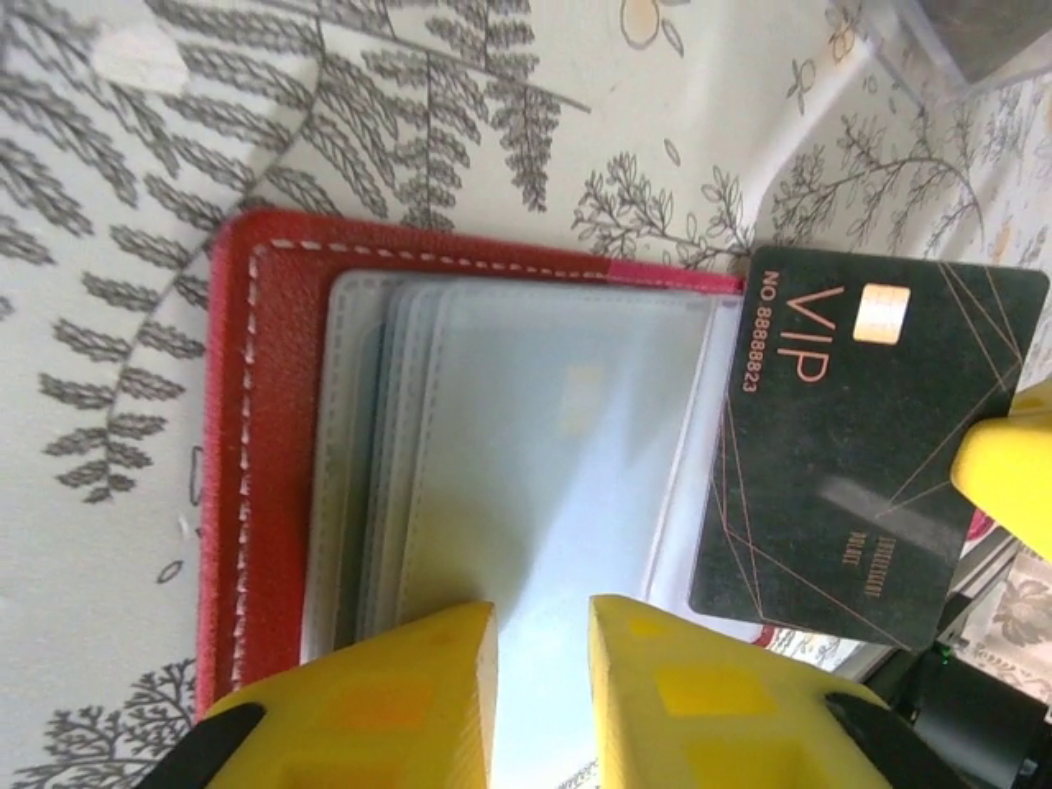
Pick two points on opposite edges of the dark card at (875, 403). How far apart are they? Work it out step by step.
Real size ≈ 8.1 cm
Edge pixels: (833, 633), (902, 260)
Apparent size = √((902 - 833)² + (633 - 260)²) = 379 px
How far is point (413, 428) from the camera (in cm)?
7.6
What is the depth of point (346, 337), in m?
0.07
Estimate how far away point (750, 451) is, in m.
0.13
